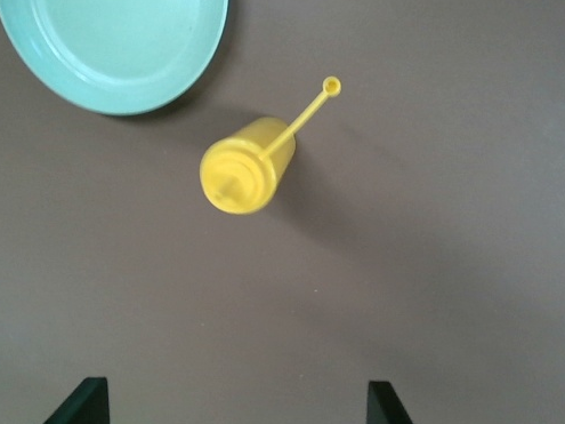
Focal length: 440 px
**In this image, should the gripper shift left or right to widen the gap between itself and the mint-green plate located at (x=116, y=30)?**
right

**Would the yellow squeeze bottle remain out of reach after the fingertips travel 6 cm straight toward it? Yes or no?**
Yes.

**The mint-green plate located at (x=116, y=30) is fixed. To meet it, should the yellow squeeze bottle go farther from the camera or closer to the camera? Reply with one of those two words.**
farther

